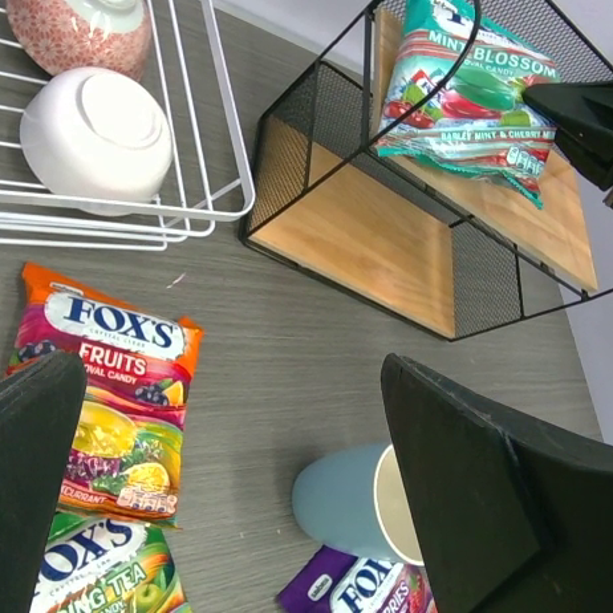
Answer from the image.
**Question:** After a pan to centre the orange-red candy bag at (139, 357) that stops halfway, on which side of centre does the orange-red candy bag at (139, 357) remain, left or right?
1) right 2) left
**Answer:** 2

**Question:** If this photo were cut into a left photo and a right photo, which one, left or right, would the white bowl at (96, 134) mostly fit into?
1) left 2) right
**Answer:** 1

